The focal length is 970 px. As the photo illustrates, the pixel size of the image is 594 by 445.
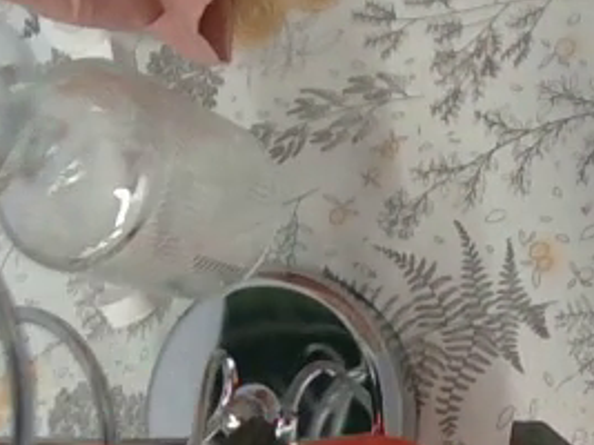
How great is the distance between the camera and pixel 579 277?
413mm

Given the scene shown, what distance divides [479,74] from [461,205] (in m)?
0.063

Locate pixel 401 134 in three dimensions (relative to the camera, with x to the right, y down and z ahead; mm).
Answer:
(52, -42, 473)

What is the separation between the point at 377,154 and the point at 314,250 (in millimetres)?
57

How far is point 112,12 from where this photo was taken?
519mm

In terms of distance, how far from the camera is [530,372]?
1.364 ft

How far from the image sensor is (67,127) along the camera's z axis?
0.948ft

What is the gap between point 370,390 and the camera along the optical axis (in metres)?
0.437

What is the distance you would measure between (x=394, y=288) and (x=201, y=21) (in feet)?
0.620

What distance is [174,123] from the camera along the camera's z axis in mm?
307

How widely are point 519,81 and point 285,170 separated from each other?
0.423 feet

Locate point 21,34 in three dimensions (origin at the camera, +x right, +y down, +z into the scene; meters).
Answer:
(-0.167, -0.114, 0.626)

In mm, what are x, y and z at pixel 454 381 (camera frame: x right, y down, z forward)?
(73, 73, 433)

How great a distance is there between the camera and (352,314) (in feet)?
1.477

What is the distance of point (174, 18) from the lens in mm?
528

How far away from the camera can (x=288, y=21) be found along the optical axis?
522mm

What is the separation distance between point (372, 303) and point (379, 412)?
0.186 feet

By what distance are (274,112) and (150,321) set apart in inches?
5.20
